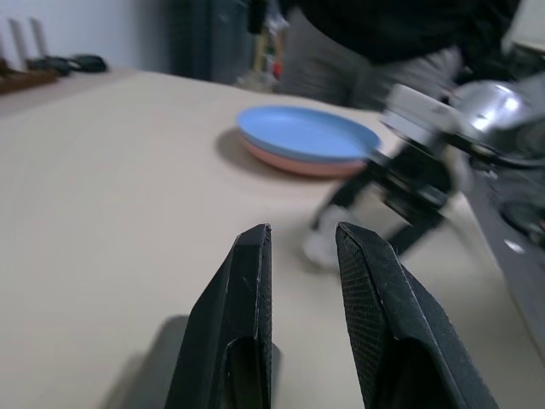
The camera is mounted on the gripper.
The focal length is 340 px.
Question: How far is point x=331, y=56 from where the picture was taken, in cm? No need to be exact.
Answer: 81 cm

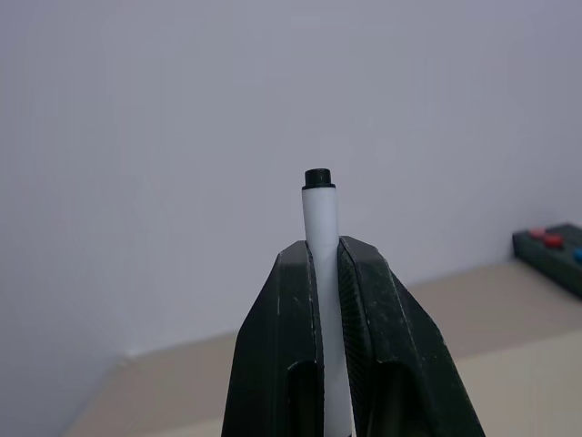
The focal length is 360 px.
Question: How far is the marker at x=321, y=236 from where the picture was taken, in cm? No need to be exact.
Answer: 9 cm

